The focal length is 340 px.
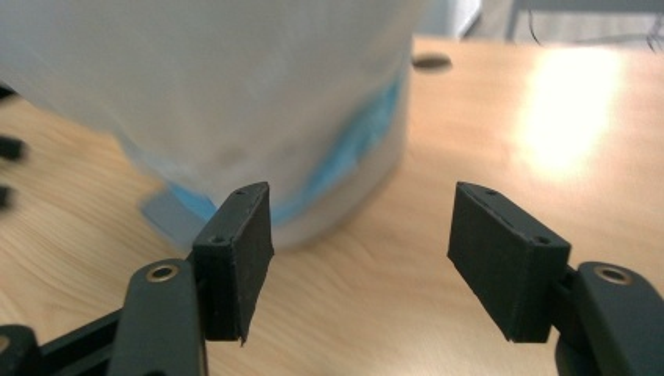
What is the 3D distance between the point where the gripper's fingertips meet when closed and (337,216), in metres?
0.117

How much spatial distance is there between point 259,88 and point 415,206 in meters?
0.154

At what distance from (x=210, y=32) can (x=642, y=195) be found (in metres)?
0.276

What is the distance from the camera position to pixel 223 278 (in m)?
0.069

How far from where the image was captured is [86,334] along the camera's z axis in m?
0.061

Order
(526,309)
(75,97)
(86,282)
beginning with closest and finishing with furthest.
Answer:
(526,309), (75,97), (86,282)

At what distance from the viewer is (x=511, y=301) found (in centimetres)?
7.3

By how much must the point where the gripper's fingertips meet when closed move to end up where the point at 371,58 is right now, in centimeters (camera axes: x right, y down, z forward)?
(0.8, -5.9, 2.5)

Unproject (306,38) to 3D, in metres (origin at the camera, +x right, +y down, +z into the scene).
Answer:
(-0.009, -0.051, 0.117)

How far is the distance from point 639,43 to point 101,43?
7.736 feet

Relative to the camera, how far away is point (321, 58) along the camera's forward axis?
0.125 meters

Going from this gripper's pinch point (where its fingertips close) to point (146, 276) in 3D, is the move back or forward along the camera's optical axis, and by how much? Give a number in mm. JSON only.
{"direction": "back", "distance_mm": 48}

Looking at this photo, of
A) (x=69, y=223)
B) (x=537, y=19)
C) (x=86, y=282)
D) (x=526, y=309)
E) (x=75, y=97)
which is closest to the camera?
(x=526, y=309)

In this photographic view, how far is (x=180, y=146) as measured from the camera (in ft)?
0.496

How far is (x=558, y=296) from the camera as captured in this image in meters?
0.067

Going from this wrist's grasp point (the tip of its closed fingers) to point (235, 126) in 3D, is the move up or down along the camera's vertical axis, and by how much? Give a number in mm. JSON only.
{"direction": "up", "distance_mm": 32}

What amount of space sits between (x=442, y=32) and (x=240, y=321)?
1884 millimetres

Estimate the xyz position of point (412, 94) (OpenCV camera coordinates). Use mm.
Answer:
(86, -99, 362)

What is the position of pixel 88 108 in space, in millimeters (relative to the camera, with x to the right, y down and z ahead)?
(-95, -31, 132)

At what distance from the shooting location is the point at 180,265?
68mm

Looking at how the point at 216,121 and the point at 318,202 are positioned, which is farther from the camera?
the point at 318,202

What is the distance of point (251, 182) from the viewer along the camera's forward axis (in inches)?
6.85

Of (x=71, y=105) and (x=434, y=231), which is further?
(x=434, y=231)

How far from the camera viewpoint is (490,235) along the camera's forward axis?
0.262 ft

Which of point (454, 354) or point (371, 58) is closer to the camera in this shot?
point (371, 58)

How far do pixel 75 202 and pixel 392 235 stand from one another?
0.904 feet

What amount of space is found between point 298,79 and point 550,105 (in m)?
0.286
